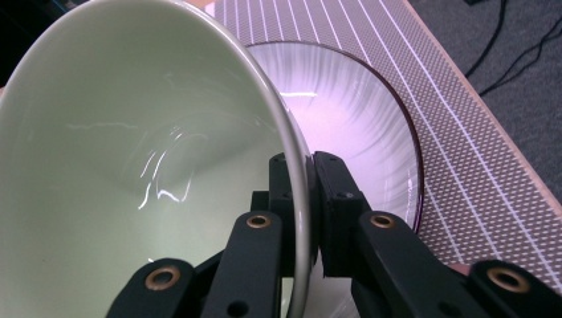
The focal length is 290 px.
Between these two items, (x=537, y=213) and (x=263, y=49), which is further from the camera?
(x=263, y=49)

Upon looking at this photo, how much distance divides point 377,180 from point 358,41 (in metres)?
0.115

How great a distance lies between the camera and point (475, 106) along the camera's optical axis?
0.143 m

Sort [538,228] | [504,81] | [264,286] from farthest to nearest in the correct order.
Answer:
[504,81] > [538,228] > [264,286]

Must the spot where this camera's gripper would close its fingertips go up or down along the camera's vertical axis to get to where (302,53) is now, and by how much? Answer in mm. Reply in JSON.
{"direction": "up", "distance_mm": 68}

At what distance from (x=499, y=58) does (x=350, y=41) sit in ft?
3.167

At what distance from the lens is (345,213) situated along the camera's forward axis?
2.90 inches

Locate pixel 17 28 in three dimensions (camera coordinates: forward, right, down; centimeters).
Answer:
(105.8, -96.7, -48.0)

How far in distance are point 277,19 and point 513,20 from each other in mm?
1093

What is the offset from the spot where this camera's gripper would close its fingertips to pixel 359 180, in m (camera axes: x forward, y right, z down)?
(0.023, 0.028, 0.004)

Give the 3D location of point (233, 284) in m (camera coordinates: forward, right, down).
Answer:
(0.054, -0.009, 0.023)

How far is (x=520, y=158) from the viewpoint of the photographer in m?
0.124

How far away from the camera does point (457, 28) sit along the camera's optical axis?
3.309 feet

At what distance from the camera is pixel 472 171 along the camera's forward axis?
0.423 ft

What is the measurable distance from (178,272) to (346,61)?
0.129m

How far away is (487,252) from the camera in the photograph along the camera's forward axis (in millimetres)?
112

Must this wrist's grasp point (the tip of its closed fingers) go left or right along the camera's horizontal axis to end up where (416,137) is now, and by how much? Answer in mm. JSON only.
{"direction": "right", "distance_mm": 44}

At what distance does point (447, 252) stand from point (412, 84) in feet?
0.308

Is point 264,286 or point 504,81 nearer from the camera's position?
point 264,286

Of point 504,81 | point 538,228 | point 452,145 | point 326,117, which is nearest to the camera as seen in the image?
point 538,228

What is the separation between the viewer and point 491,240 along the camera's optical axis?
11.3 centimetres

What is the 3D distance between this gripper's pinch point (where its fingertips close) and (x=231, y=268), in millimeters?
60

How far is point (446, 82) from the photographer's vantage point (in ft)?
0.512

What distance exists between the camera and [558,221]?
10.9 centimetres

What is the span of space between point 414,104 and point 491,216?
0.223 feet

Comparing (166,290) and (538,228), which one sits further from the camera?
(538,228)

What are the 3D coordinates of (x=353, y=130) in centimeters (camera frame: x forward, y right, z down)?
(14.8, 3.7, -1.4)
